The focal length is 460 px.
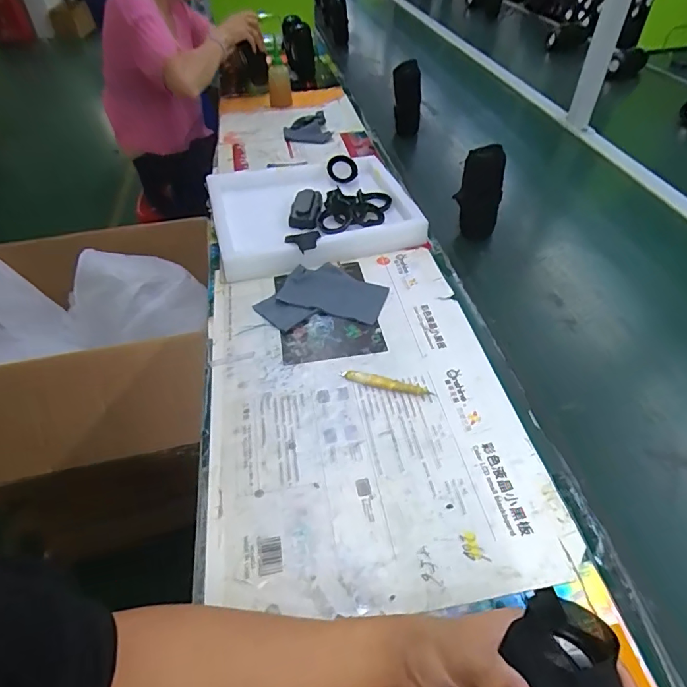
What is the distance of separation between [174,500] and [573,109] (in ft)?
4.611

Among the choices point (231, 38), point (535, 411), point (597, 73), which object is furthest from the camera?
point (231, 38)

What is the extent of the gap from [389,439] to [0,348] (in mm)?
880

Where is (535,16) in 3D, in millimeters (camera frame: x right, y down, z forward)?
(900, -1530, 2164)

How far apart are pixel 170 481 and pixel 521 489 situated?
2.736 feet

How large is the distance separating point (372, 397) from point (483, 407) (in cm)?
13.8

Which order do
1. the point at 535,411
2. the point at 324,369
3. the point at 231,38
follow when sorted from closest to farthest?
the point at 535,411
the point at 324,369
the point at 231,38

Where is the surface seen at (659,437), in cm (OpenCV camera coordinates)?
(38.0, 11.3, 55.6)

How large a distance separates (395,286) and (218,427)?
0.352 meters

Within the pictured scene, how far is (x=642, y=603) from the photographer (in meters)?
0.412

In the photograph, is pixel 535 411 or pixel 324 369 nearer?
pixel 535 411

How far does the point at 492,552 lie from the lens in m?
0.450

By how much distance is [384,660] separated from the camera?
338 mm

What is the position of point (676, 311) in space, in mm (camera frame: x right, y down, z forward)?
(554, -53, 768)

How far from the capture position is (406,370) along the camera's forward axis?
0.613m

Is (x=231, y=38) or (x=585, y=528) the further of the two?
(x=231, y=38)

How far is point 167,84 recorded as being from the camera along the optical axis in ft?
3.716

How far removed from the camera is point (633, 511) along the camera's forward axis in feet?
1.725

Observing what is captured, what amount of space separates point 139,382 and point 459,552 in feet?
1.777

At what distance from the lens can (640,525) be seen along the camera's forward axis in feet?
1.725

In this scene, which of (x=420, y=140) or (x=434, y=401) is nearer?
(x=434, y=401)

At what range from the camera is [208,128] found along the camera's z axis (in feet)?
4.733

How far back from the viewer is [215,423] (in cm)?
56.4
